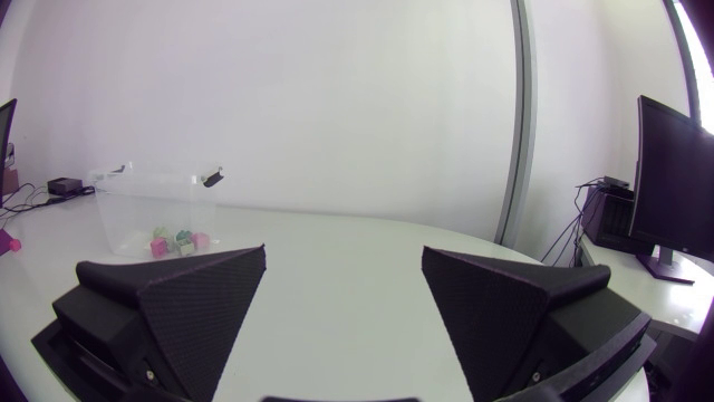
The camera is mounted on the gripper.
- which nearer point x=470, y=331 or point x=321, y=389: Point x=470, y=331.
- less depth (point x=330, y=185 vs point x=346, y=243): Point x=346, y=243.
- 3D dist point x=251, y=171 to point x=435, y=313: 66.5cm.
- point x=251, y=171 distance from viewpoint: 77.4cm.
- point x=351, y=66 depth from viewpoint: 73.2cm.
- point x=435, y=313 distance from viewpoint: 34.9cm.
